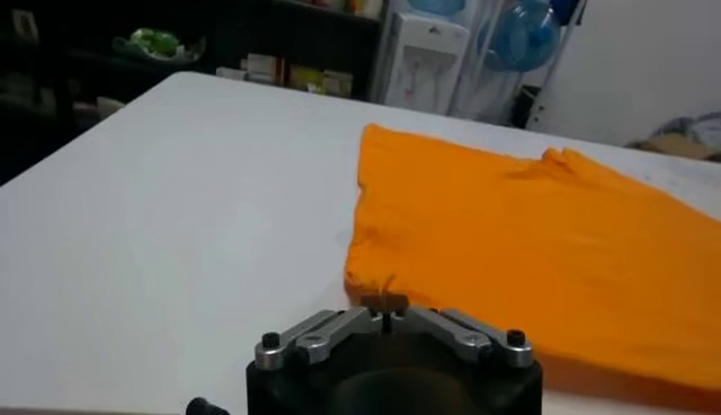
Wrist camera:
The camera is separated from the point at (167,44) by 1.60 m.
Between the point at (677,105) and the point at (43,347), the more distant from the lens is the point at (677,105).
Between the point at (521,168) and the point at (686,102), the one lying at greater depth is the point at (686,102).
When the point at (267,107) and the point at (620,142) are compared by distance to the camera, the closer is the point at (267,107).
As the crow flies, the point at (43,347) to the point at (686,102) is 2.85 m.
